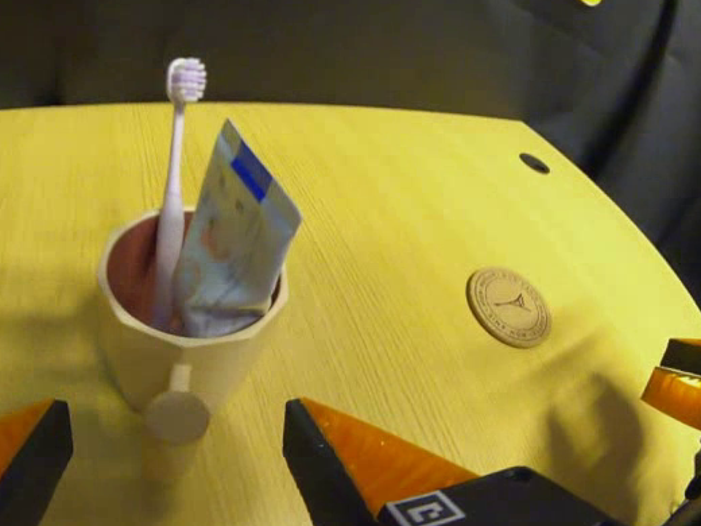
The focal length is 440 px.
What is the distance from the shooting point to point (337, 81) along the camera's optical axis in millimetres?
460

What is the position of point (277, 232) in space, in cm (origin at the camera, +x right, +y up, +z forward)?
(-1.8, 0.9, 10.8)

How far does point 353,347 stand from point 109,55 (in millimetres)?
346

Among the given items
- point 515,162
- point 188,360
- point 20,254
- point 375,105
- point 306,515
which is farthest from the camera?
point 515,162

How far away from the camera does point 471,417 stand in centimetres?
26.7

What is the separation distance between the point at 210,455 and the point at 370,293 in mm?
169

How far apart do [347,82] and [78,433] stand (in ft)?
1.533

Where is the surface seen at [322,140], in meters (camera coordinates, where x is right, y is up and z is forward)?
(-0.025, 0.147, 0.450)

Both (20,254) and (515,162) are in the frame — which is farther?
(515,162)

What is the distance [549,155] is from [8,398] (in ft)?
2.652

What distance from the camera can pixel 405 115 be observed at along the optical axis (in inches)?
22.87

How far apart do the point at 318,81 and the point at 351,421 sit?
1.393 ft

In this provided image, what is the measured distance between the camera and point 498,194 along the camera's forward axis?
0.506 meters

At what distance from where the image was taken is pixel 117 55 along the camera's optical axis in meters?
0.308

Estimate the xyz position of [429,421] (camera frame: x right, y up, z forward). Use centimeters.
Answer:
(5.7, -11.0, 25.4)

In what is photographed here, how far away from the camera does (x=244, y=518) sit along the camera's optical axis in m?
0.173

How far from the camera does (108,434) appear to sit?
174 mm

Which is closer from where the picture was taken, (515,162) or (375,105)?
(375,105)

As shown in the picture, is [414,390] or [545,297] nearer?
[414,390]

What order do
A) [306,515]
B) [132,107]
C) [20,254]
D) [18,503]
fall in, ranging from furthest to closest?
[132,107]
[20,254]
[306,515]
[18,503]

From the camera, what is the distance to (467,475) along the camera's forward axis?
0.106 metres

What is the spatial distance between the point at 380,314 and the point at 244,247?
0.196m

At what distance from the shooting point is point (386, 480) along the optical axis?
0.339 ft
